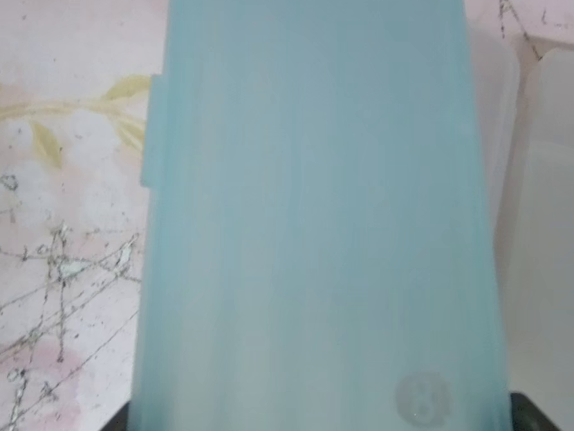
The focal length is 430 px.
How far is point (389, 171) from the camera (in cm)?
9.7
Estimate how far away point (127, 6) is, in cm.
22.2
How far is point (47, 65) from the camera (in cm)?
21.7
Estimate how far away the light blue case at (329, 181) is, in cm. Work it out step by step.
True size ≈ 7.5 cm
Edges: (143, 181), (483, 181)
Apparent size = 483 − 143 = 340 px
Distance = focal length × true size ÷ apparent size = 430 × 7.5 ÷ 340 = 9.5 cm
